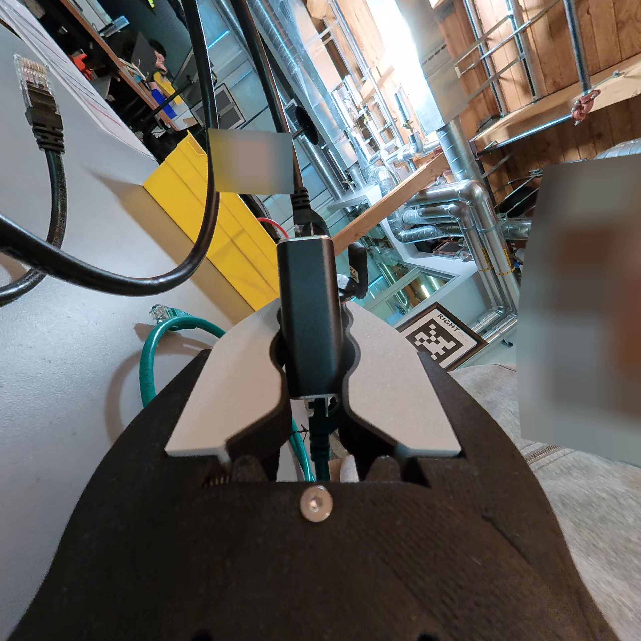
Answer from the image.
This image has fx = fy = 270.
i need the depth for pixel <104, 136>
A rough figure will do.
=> Approximately 0.40 m
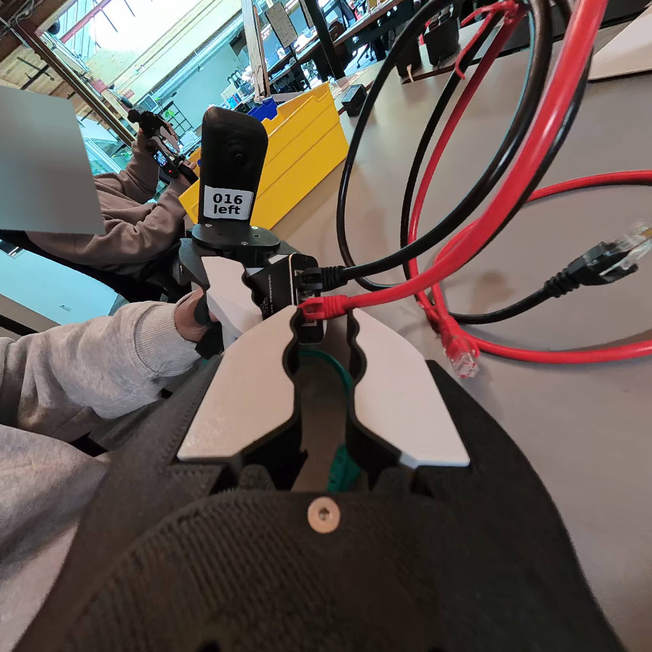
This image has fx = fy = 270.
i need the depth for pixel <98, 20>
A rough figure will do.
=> Approximately 4.41 m
